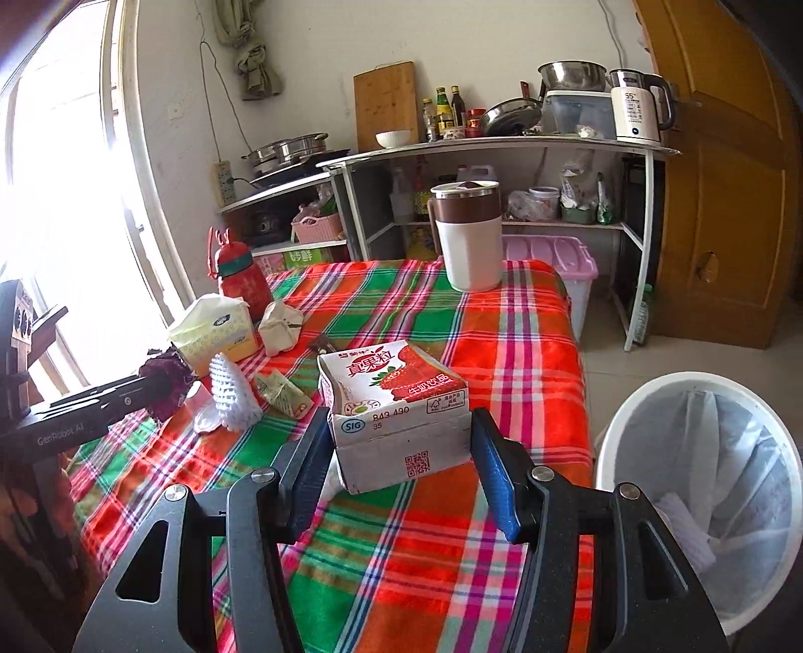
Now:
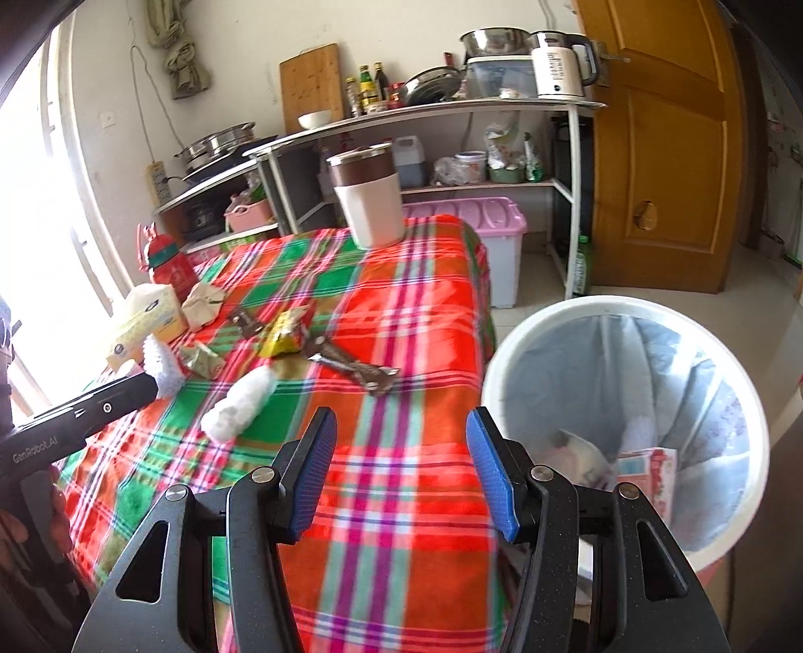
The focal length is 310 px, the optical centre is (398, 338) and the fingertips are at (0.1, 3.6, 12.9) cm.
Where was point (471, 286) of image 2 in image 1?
[575, 350]
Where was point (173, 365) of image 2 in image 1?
[249, 395]
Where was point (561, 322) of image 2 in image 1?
[657, 397]
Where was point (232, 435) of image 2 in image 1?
[330, 494]
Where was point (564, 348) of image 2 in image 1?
[653, 420]
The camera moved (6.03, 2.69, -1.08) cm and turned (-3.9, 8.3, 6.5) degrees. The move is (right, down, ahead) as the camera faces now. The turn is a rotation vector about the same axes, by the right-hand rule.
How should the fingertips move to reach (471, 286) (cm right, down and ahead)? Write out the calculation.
In image 1: (575, 350)
Lens distortion: too large to triangulate
Depth by eye ≈ 30.6 cm
Right of the camera ≈ 7.3 cm
Down from the camera ≈ -5.3 cm
Offset = (right, down, depth) − fingertips = (7.3, -5.3, 30.6) − (0.1, 3.6, 12.9) = (7.2, -8.9, 17.7) cm
Between the fingers? no
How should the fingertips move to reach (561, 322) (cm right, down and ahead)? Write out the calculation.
In image 1: (657, 397)
Lens distortion: too large to triangulate
Depth by eye ≈ 24.0 cm
Right of the camera ≈ 13.9 cm
Down from the camera ≈ -1.4 cm
Offset = (right, down, depth) − fingertips = (13.9, -1.4, 24.0) − (0.1, 3.6, 12.9) = (13.8, -5.0, 11.1) cm
Between the fingers? no
